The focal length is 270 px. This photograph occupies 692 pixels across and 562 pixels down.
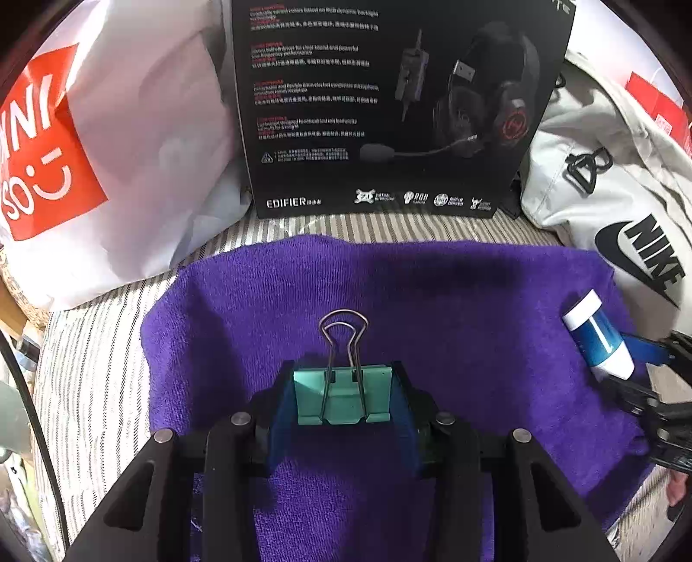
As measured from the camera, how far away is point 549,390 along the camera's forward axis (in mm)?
128

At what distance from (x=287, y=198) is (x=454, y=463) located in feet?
0.592

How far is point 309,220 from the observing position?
0.193 meters

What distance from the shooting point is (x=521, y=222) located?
222 mm

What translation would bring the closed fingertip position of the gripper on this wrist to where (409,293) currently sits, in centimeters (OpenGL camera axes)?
(3.8, 3.8, -1.6)

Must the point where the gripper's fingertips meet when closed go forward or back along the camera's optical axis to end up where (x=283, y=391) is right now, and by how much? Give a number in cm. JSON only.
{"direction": "back", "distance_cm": 4.1}

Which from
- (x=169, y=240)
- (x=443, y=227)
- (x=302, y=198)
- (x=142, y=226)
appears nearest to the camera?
(x=142, y=226)

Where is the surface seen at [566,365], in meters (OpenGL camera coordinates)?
(0.163, -0.048, -0.137)

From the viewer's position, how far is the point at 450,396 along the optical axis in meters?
0.127

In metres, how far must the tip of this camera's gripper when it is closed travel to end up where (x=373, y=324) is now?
0.030

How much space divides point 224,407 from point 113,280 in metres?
0.111

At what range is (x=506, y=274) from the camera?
0.151 meters

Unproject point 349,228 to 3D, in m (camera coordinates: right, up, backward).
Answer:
(0.005, 0.053, -0.192)

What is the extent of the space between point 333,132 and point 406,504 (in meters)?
0.207

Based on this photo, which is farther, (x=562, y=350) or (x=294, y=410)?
(x=562, y=350)

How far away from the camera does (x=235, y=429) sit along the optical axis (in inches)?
2.59

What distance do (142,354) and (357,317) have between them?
0.454 feet

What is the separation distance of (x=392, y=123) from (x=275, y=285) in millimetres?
119

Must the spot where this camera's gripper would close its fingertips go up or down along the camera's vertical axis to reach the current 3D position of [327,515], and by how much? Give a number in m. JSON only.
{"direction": "down", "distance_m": 0.067}

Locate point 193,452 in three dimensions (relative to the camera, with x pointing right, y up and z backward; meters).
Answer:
(-0.044, -0.046, -0.061)

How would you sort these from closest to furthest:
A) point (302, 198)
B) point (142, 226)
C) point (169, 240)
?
1. point (142, 226)
2. point (169, 240)
3. point (302, 198)

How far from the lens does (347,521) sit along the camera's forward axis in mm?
93

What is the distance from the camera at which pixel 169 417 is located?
0.278 ft

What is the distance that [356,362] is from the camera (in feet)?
0.402

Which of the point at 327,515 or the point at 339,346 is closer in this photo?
the point at 327,515

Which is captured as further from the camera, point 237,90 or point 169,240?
point 169,240

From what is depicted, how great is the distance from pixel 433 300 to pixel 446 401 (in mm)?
58
